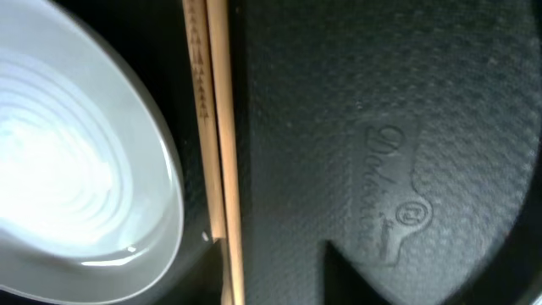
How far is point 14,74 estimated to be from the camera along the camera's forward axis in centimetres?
13.2

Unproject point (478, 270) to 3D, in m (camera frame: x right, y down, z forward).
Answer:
(0.110, 0.062, 0.143)

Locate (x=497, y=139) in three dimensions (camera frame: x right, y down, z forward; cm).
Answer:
(9.6, -0.5, 11.5)

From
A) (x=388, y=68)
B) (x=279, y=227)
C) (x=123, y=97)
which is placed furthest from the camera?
(x=279, y=227)

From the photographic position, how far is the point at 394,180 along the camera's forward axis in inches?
5.12

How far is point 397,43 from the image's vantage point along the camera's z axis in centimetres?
10.5

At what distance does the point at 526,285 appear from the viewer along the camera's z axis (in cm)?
13.0

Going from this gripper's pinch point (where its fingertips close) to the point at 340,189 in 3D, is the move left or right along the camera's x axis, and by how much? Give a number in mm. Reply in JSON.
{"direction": "right", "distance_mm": 36}

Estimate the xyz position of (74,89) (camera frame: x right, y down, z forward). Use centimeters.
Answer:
(-9.4, -3.0, 13.2)

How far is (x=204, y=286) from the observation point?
0.06m

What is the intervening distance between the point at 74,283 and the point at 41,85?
0.13m

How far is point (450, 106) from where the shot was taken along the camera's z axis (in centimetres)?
11.2

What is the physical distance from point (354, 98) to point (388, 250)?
87 millimetres

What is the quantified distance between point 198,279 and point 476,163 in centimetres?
12.5

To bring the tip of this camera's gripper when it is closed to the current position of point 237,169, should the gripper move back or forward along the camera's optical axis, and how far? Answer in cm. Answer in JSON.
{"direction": "forward", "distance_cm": 4.5}

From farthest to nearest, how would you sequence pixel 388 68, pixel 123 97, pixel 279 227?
pixel 279 227 → pixel 123 97 → pixel 388 68

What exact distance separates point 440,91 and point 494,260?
3.72 inches

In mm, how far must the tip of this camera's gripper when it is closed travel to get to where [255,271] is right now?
85

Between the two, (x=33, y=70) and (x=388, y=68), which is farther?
(x=33, y=70)

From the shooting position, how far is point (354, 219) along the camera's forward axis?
0.14 m

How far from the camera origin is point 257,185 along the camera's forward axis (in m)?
0.14

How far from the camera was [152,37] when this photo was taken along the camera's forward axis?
0.12m

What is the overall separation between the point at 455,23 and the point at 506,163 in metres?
0.07

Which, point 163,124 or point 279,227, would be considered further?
point 279,227

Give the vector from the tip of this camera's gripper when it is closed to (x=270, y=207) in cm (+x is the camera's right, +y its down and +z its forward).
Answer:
(0.1, -0.5, 5.3)

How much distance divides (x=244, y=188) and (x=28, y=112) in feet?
0.39

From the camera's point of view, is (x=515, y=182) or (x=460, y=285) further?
(x=460, y=285)
